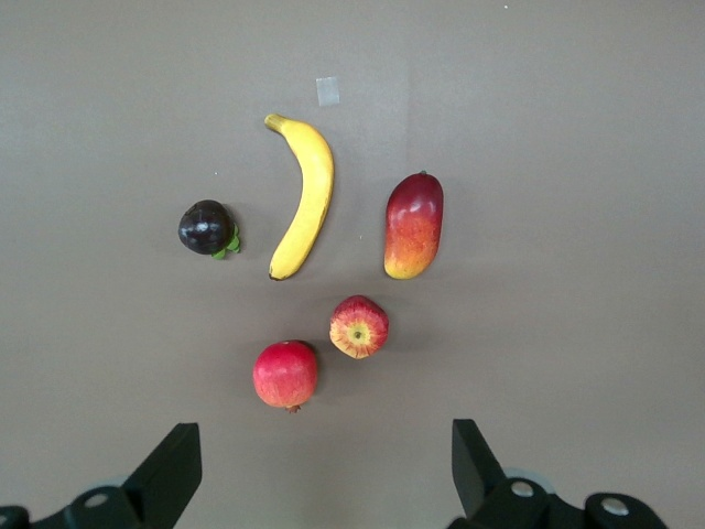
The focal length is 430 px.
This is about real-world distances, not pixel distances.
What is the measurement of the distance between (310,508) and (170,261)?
389 millimetres

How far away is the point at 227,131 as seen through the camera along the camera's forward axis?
49.8 cm

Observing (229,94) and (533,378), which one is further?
(533,378)

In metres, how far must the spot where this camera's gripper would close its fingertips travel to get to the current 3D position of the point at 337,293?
0.369

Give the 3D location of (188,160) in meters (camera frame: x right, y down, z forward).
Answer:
(-0.199, -0.130, 0.506)

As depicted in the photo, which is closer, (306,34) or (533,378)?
(306,34)

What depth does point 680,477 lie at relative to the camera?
1.854 ft

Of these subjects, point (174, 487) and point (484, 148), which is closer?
point (174, 487)

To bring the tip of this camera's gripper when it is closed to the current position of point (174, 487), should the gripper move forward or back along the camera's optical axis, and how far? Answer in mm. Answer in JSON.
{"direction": "back", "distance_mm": 36}

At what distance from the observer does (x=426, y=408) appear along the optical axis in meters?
0.558

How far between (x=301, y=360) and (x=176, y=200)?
0.245m

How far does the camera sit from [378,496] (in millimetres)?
587

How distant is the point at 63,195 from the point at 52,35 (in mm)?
180

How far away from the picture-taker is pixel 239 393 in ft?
1.851

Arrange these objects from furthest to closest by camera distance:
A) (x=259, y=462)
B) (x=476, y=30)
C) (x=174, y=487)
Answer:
(x=259, y=462) → (x=476, y=30) → (x=174, y=487)

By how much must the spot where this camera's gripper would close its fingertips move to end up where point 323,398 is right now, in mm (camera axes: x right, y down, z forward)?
(-33, 107, 396)

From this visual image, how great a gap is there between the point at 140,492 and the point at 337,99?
45.3 cm

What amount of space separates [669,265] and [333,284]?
40.7cm

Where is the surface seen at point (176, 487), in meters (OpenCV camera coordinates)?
(-0.055, 0.067, 0.130)

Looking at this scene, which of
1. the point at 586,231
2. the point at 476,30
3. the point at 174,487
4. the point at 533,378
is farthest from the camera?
the point at 533,378

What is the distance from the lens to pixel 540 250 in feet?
1.681

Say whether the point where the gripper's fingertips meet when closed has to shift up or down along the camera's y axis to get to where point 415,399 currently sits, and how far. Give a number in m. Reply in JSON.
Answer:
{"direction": "down", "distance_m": 0.108}

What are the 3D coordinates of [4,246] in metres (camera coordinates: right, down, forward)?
(-0.443, -0.029, 0.534)

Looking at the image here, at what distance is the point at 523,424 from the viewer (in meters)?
0.558

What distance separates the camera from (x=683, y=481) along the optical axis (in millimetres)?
566

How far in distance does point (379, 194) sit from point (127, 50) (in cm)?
33.3

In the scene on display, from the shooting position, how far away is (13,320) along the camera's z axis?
21.82 inches
